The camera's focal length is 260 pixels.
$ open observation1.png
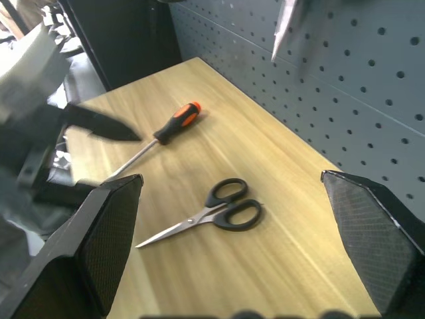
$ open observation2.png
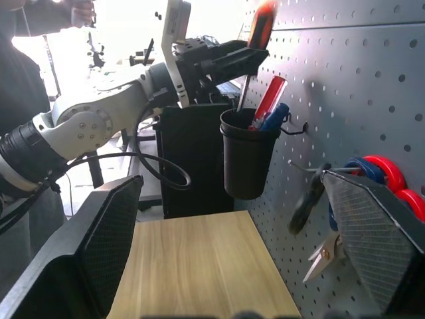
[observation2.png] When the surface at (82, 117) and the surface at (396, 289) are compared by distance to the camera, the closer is the surface at (396, 289).
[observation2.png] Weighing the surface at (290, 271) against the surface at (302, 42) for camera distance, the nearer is the surface at (302, 42).
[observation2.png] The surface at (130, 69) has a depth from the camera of 29.2 centimetres.
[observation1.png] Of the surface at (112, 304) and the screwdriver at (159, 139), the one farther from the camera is the screwdriver at (159, 139).
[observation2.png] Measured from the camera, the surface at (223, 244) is 52.4 centimetres away.
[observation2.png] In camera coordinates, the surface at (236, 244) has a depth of 52.3 centimetres.
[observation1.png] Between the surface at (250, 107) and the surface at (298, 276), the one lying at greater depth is the surface at (250, 107).
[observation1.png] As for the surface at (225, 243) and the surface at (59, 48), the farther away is the surface at (225, 243).
